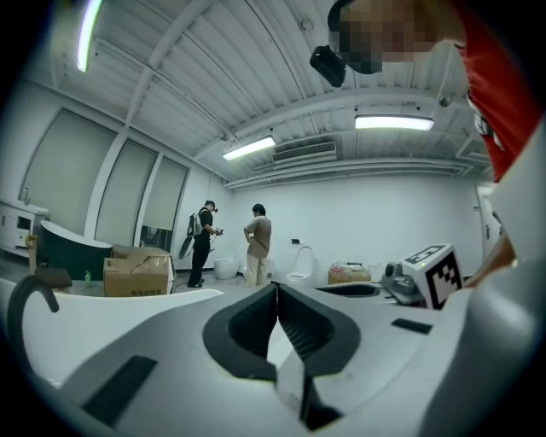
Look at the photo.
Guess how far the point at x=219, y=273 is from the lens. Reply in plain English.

It's 269 cm away.

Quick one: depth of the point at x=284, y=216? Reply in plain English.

Roughly 313 cm from the viewpoint.

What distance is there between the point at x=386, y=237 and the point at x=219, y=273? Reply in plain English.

Just about 365 cm.

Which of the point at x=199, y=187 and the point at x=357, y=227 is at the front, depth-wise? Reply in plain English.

That would be the point at x=357, y=227.

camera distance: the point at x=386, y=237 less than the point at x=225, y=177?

yes

